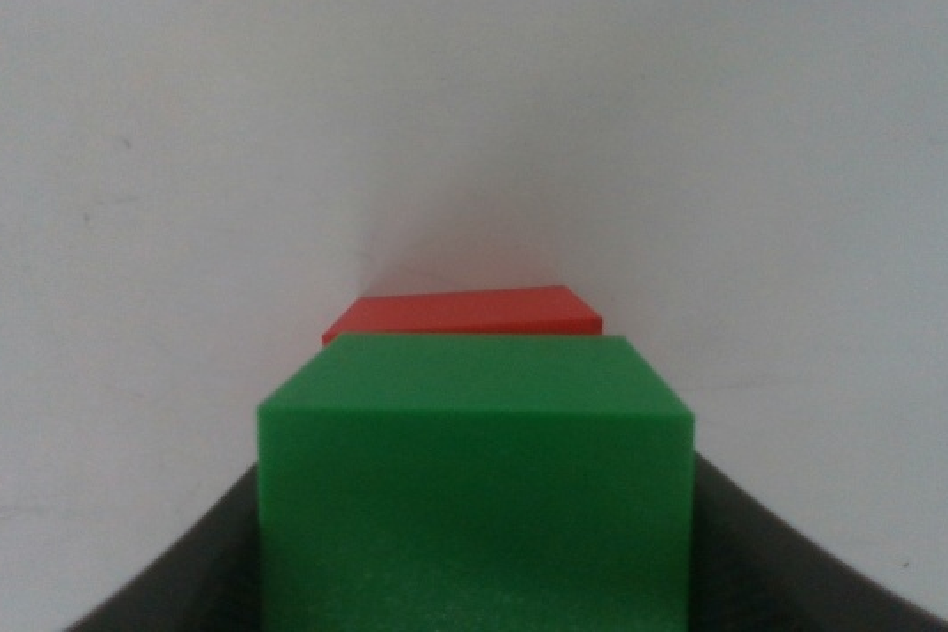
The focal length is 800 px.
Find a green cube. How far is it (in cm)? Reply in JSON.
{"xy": [477, 455], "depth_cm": 10.0}
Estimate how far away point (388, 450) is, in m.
0.10
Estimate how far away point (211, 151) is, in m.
0.18
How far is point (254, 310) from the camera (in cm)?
18.9
